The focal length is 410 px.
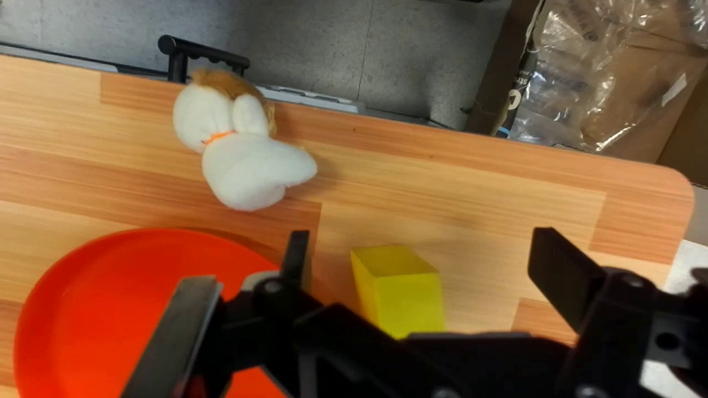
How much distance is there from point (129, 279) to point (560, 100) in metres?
0.693

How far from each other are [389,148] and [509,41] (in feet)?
1.782

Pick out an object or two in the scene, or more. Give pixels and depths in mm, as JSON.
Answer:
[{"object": "yellow block", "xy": [409, 299], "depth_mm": 171}, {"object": "plate", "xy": [105, 309], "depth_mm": 228}]

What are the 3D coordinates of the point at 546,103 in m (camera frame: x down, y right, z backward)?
(-0.164, 0.324, -0.685)

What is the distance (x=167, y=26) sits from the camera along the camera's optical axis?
2.478ft

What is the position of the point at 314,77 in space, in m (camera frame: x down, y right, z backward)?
(-0.230, -0.075, -0.760)

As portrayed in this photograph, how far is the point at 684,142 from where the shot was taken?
0.650 m

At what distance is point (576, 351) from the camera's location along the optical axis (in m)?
0.081

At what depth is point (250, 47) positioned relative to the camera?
754mm

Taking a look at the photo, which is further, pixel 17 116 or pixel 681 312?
pixel 17 116

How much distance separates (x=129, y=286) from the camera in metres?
0.223

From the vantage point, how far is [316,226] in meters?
0.210

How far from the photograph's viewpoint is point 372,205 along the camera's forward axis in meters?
0.206

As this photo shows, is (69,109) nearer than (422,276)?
No

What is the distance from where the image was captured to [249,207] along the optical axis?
18.4 centimetres

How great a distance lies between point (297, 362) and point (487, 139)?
0.469 feet

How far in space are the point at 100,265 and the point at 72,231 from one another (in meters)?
0.024

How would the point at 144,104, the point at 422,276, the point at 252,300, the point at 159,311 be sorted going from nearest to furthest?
the point at 252,300 → the point at 422,276 → the point at 144,104 → the point at 159,311
